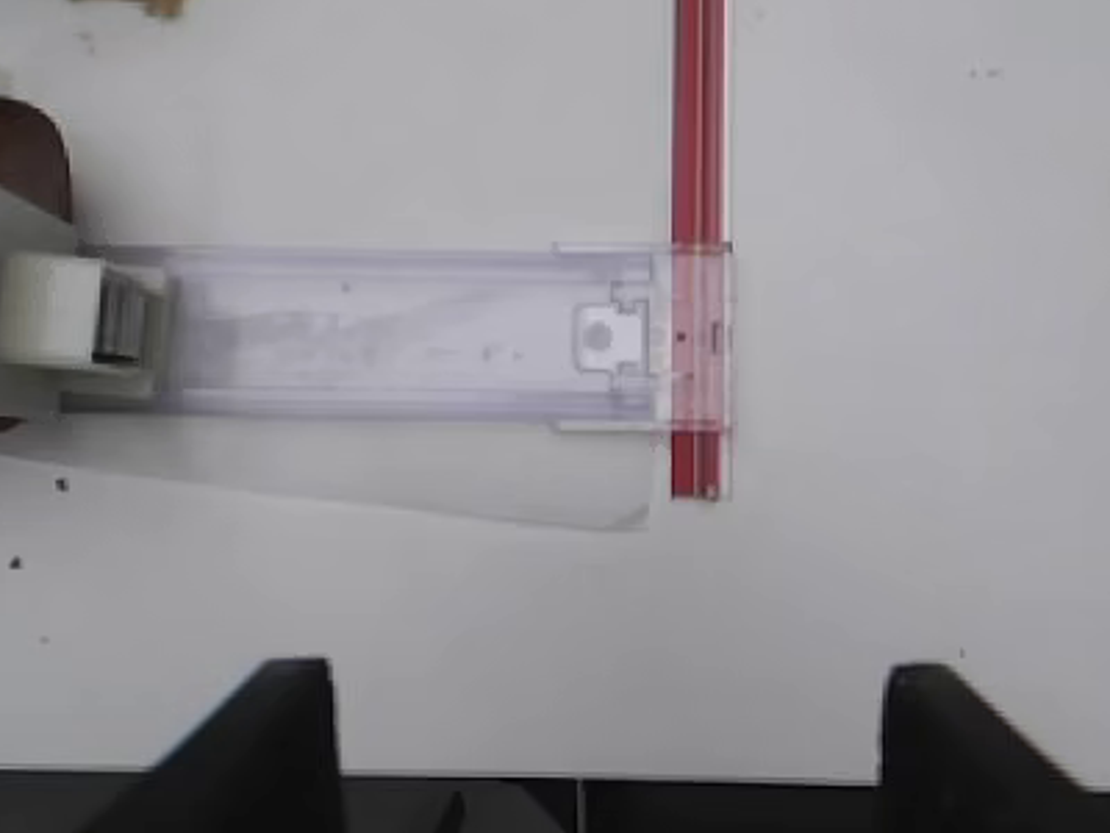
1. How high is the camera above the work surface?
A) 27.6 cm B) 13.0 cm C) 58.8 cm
A
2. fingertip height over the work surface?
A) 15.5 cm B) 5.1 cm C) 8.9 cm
A
